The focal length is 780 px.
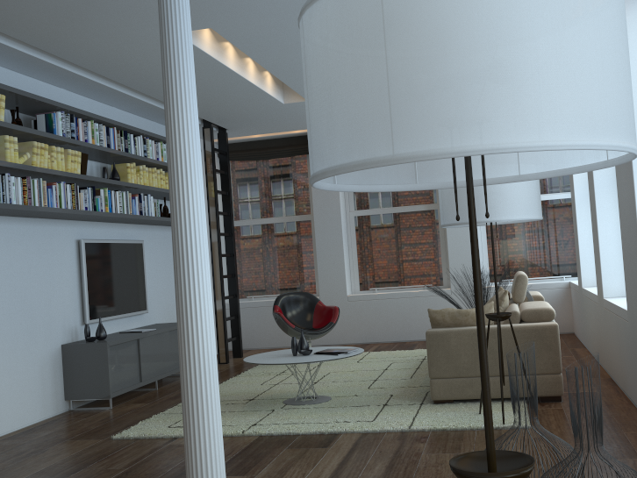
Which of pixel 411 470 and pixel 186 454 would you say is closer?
pixel 186 454

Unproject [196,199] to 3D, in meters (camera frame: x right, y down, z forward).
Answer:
(-0.58, -0.19, 3.75)

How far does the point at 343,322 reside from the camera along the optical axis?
10761 millimetres

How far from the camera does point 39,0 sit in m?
5.06

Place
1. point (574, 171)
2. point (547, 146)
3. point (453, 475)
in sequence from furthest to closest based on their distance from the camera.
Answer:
1. point (453, 475)
2. point (574, 171)
3. point (547, 146)

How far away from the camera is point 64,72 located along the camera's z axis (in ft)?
22.5

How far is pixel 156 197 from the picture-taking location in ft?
29.9

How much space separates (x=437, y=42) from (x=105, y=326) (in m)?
7.03

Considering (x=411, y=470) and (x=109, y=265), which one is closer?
(x=411, y=470)

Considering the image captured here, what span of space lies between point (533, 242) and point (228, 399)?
532 cm

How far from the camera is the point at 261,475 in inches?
174

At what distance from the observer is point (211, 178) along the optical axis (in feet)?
31.9

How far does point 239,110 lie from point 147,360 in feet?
10.1

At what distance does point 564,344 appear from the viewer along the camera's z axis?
905 cm

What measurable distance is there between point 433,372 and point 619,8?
4749 millimetres

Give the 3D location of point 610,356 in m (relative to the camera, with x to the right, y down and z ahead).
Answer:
(2.50, 1.01, 6.62)

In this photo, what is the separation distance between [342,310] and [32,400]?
5.00 meters

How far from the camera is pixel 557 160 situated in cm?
192

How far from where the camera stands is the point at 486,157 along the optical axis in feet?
6.65

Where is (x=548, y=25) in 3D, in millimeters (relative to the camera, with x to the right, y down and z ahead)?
(409, -379, 1370)

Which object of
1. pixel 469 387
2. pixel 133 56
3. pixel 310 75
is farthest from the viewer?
pixel 133 56

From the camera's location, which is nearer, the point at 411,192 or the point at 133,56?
the point at 133,56

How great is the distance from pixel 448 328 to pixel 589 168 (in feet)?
14.2
